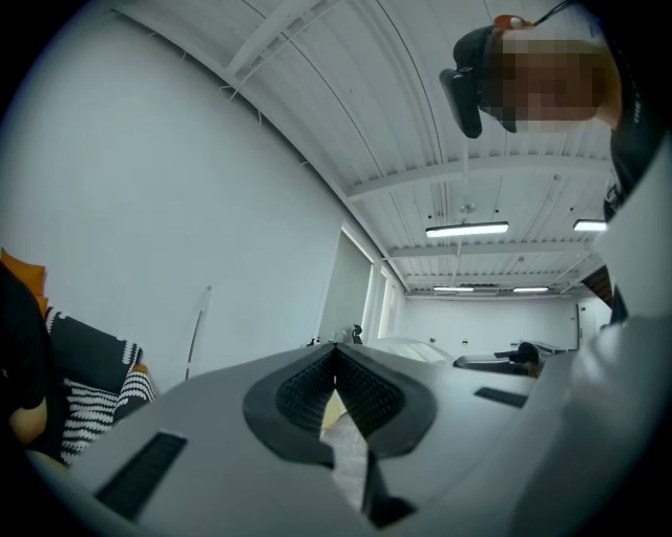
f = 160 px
distance camera to the spot at x=250, y=324	107 centimetres
the spot at x=383, y=143 depth from viewpoint	131 centimetres
the spot at x=439, y=217 z distance from camera	203 centimetres
the spot at x=308, y=180 camera distance	161 centimetres
the spot at x=357, y=278 camera depth	257 centimetres
proximity winner the spot at x=344, y=253 vs the spot at x=231, y=169	the spot at x=231, y=169
